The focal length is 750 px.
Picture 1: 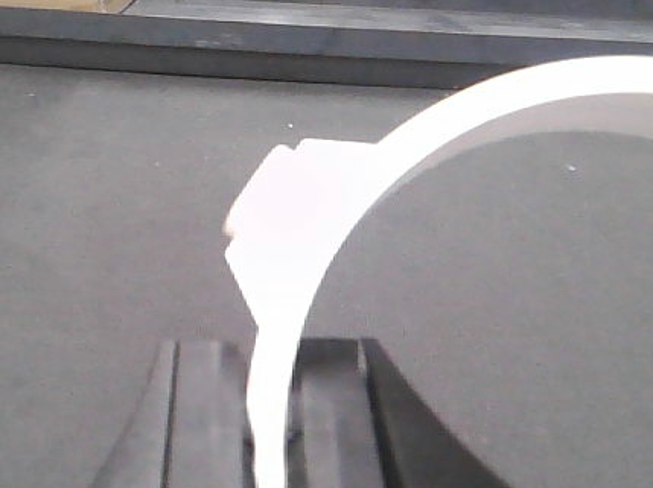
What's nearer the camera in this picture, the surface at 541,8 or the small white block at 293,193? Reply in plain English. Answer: Looking at the surface at 541,8 and the small white block at 293,193, what sits nearer the lens is the small white block at 293,193.
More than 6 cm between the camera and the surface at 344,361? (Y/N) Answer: Y
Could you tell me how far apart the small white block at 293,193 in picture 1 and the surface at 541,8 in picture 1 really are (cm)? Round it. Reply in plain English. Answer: A string stretched from the small white block at 293,193 in picture 1 to the surface at 541,8 in picture 1 would measure 106 cm.
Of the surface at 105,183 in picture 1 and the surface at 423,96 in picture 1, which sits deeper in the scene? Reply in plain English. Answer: From the camera's viewpoint, the farther of the surface at 105,183 in picture 1 and the surface at 423,96 in picture 1 is the surface at 423,96 in picture 1.
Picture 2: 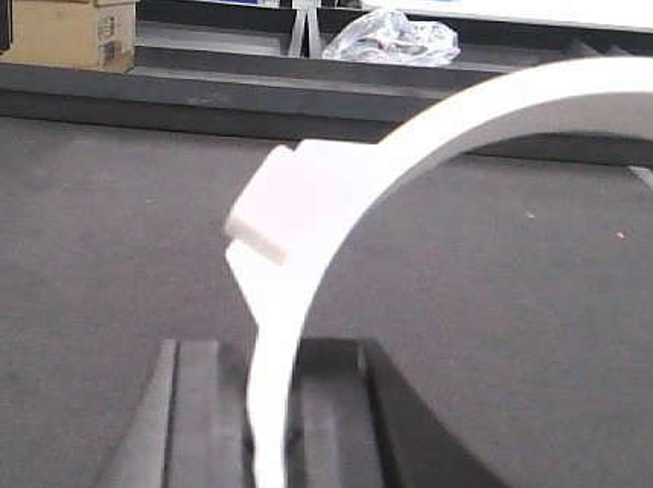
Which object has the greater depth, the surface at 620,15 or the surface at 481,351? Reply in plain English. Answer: Seen from the camera, of the surface at 620,15 and the surface at 481,351 the further one is the surface at 620,15.
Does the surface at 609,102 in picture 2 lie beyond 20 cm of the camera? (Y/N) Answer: N
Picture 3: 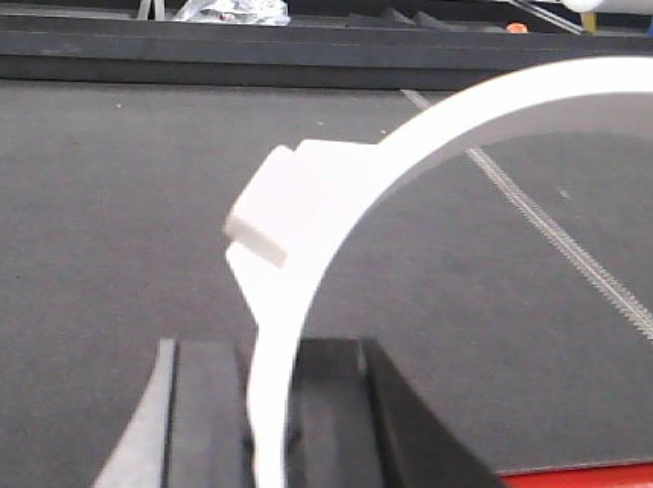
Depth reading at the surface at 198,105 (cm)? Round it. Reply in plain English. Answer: The distance between the lens and the surface at 198,105 is 114 cm.
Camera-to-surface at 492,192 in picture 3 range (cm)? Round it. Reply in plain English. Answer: The depth of the surface at 492,192 in picture 3 is 97 cm.
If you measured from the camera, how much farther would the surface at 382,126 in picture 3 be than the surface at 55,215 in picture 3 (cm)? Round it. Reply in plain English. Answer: Compared with the surface at 55,215 in picture 3, the surface at 382,126 in picture 3 is farther from the lens by 33 cm.
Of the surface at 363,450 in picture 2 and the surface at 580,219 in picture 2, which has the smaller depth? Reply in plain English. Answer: From the camera's viewpoint, the closer of the surface at 363,450 in picture 2 and the surface at 580,219 in picture 2 is the surface at 363,450 in picture 2.
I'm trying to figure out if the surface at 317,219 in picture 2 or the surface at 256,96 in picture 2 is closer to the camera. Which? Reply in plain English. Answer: Of the two, the surface at 317,219 in picture 2 and the surface at 256,96 in picture 2, the one nearest the camera is the surface at 317,219 in picture 2.
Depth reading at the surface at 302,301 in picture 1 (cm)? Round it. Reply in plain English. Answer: From where the picture was taken, the surface at 302,301 in picture 1 is about 13 cm away.
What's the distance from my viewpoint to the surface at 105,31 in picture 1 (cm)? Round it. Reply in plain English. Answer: Measured from the camera, the surface at 105,31 in picture 1 is 90 cm away.
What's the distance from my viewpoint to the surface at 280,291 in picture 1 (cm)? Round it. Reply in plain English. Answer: Relative to the camera, the surface at 280,291 in picture 1 sits at a depth of 13 cm.
